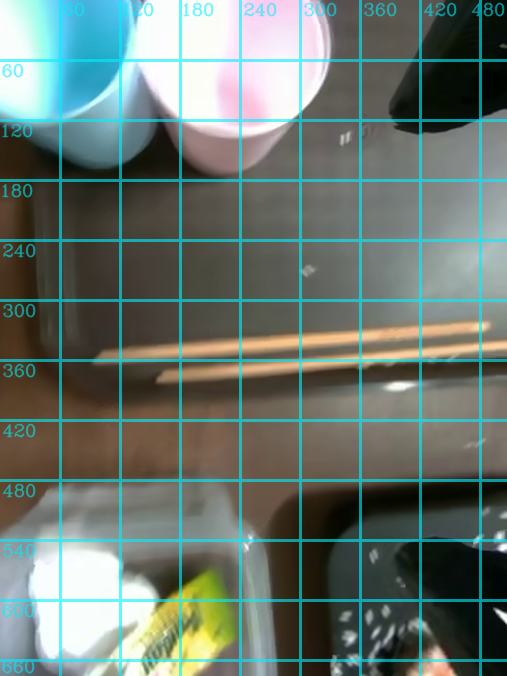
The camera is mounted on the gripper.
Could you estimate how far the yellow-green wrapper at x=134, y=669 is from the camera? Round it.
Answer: about 9 inches
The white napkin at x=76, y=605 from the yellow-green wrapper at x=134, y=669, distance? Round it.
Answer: about 2 inches
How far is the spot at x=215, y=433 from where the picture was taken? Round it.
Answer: about 11 inches
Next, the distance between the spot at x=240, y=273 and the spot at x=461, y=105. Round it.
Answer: about 8 inches
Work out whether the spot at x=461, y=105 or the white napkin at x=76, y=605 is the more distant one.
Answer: the white napkin at x=76, y=605
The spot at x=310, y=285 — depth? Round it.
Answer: about 11 inches
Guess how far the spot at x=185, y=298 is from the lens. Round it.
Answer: about 11 inches
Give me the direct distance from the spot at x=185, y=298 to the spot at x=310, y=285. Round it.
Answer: about 3 inches
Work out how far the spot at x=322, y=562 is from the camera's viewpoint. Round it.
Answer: about 11 inches
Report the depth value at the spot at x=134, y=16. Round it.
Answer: about 7 inches
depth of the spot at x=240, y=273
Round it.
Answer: about 11 inches
